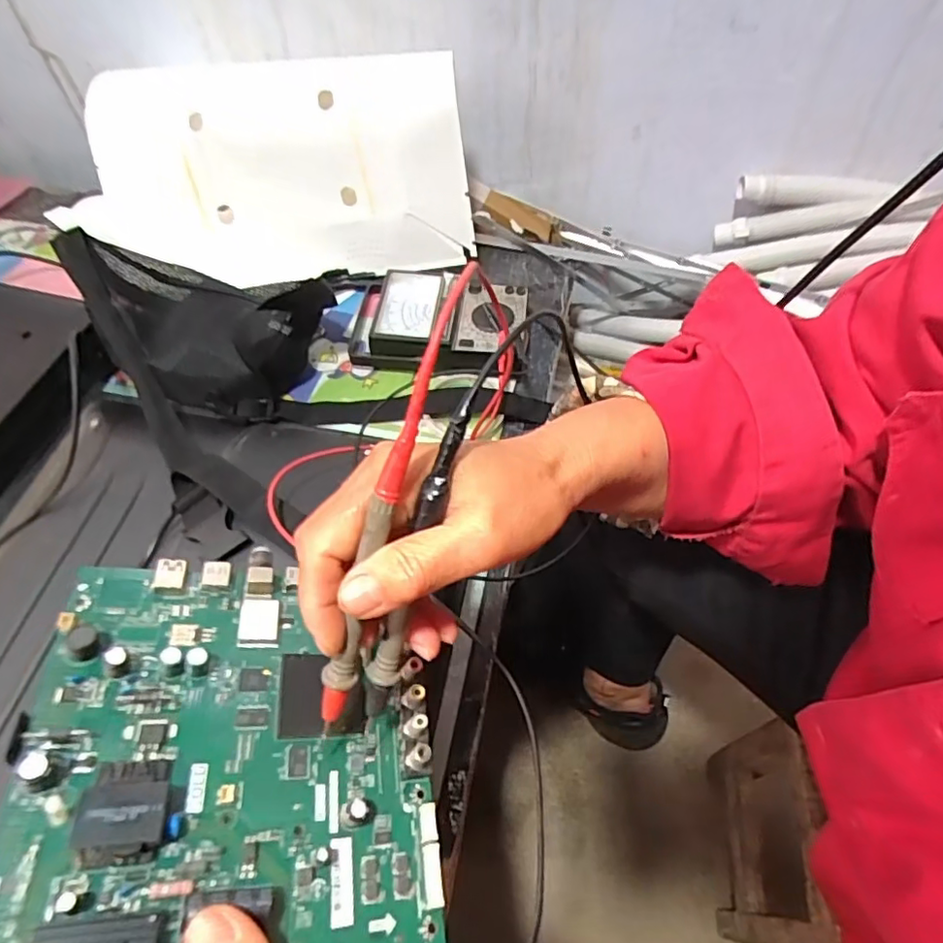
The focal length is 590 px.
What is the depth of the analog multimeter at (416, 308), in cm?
65.1
